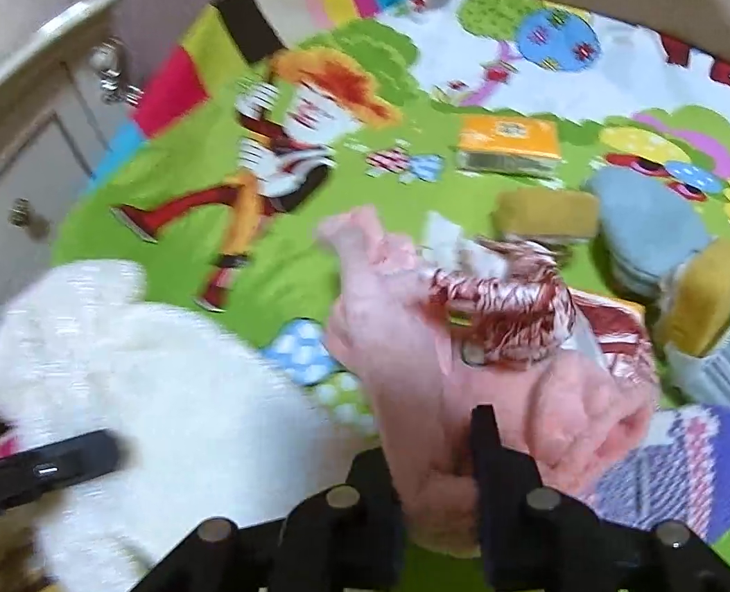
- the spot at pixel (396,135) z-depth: 0.352 metres.
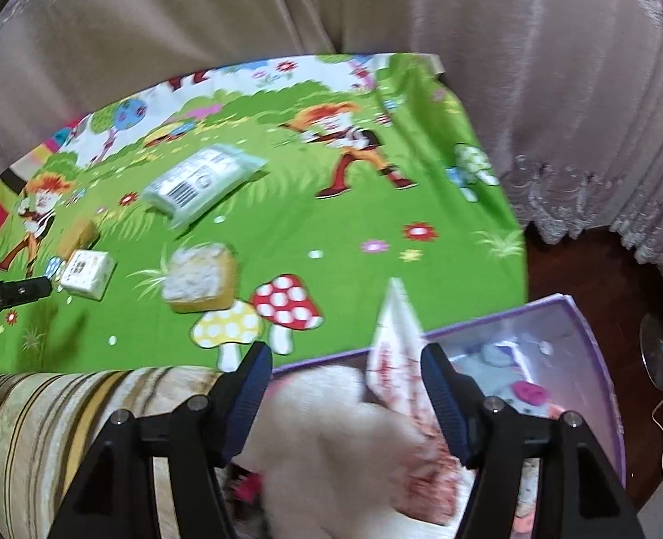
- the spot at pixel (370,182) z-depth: 0.327 metres.
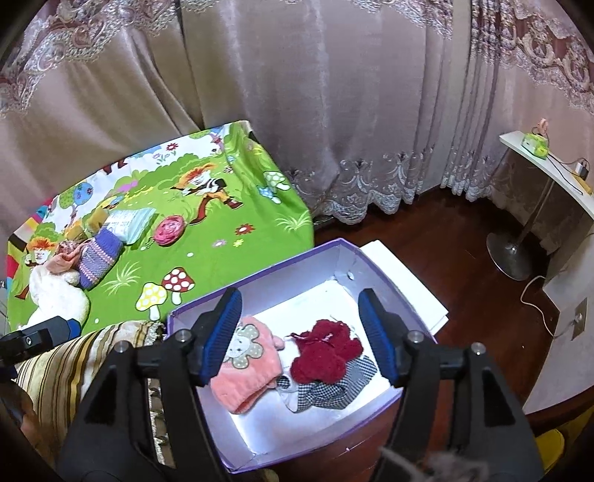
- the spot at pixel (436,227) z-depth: 1.226 metres.
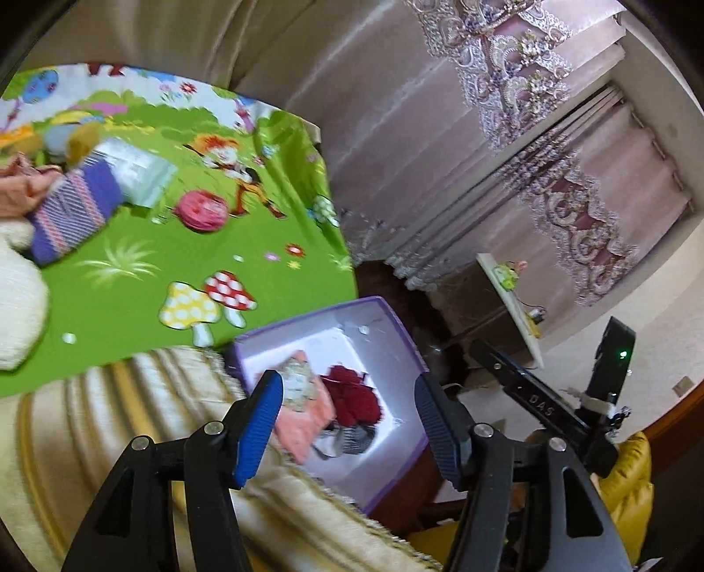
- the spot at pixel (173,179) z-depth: 0.303 metres.
